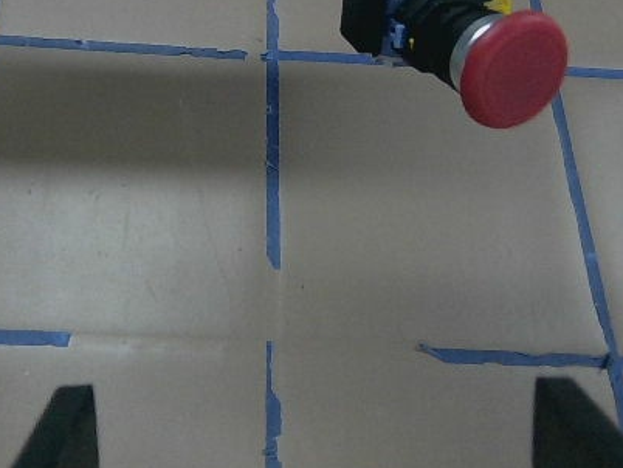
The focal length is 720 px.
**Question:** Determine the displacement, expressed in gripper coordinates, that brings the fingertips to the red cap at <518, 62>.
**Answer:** right 87 millimetres, up 76 millimetres and forward 125 millimetres

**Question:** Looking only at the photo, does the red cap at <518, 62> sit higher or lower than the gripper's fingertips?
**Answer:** higher

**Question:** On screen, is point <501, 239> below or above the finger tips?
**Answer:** above

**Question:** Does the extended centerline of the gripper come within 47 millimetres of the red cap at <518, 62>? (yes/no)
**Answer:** no

